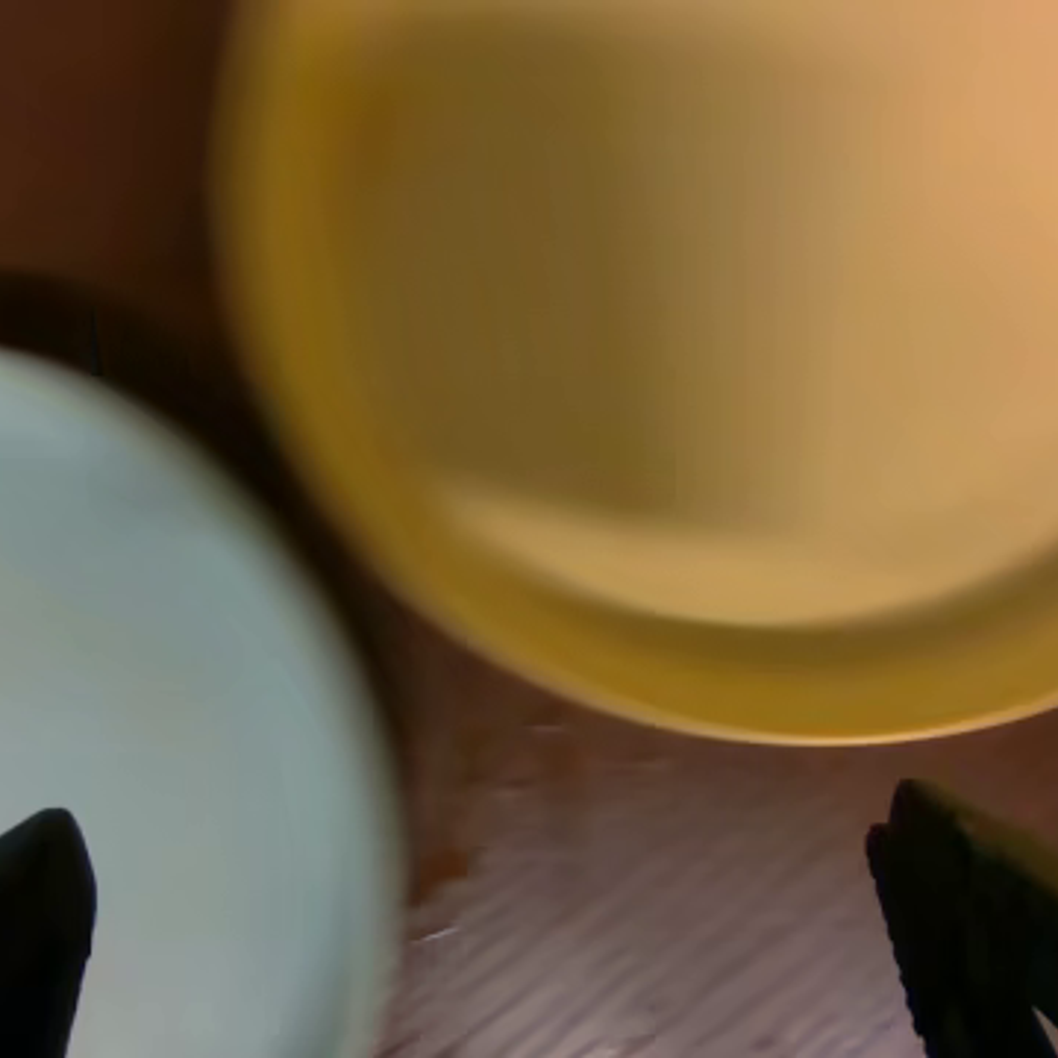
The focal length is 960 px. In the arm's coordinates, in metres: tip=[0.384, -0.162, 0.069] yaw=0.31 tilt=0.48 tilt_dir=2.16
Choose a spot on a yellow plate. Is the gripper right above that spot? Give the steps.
Yellow plate: at (959, 665)
Spot straight below the gripper: (521, 732)
Error right in the picture ~ 0.075 m
Error up in the picture ~ 0.014 m
Picture right, in the arm's axes = (cos(yaw), sin(yaw)) = (cos(0.31), sin(0.31)) = (0.952, 0.305)
Picture up, in the arm's axes = (-sin(yaw), cos(yaw)) = (-0.305, 0.952)
Move = error right * picture right + error up * picture up = 0.075 * (0.952, 0.305) + 0.014 * (-0.305, 0.952) = (0.067, 0.036) m
New position = tip + move = (0.384, -0.162) + (0.067, 0.036) = (0.451, -0.126) m
Length of the move = sqrt(0.067**2 + 0.036**2) = 0.076 m
Lined up (within 0.02 m)? 0.076 >= 0.02, so no
